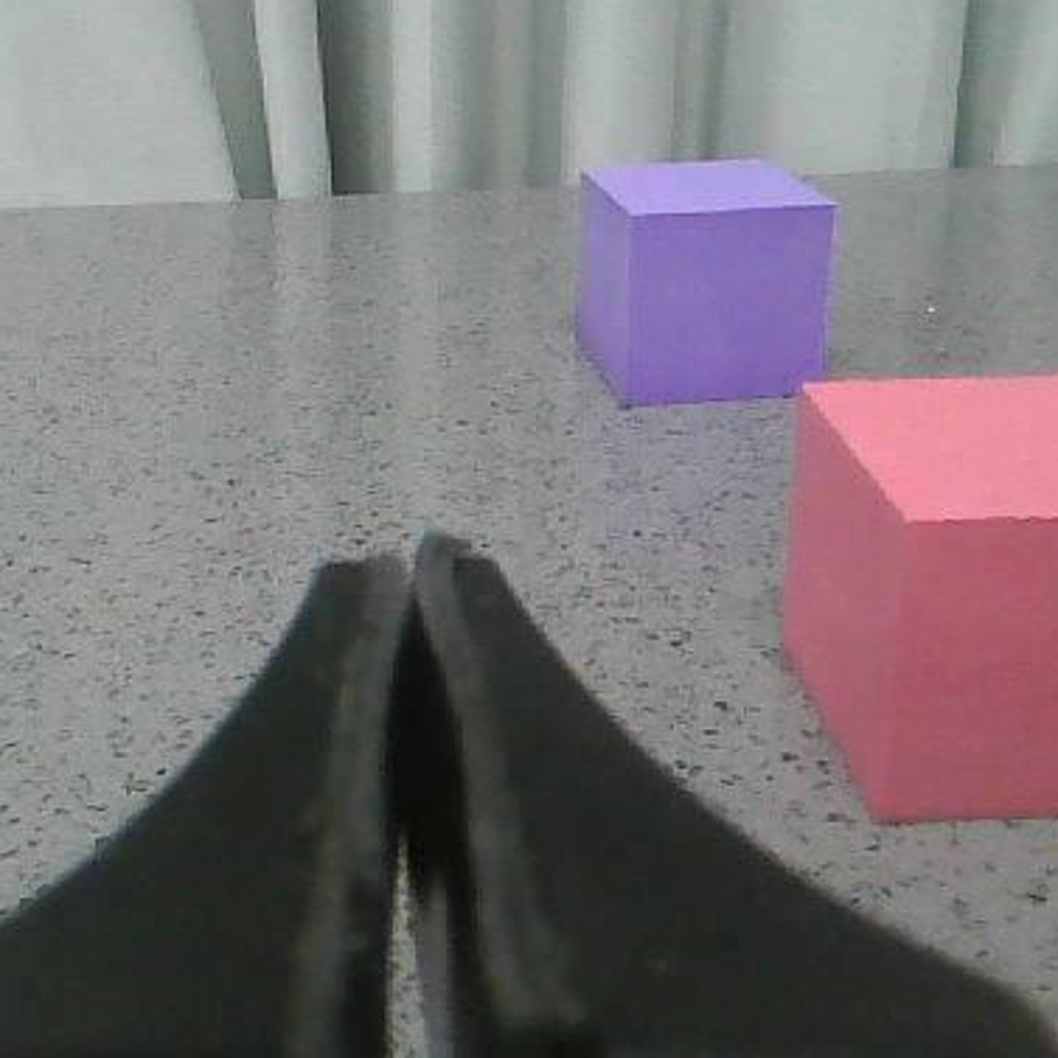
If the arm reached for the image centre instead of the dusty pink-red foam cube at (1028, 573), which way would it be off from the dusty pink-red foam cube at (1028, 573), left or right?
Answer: left
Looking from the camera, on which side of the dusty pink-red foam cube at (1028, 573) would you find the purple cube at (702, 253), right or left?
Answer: left
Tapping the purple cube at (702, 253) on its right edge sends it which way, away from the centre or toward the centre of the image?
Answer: toward the centre
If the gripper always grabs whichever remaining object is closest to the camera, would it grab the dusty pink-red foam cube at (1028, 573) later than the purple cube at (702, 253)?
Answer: no
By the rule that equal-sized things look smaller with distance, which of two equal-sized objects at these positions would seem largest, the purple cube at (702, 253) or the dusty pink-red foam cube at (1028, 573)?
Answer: the dusty pink-red foam cube
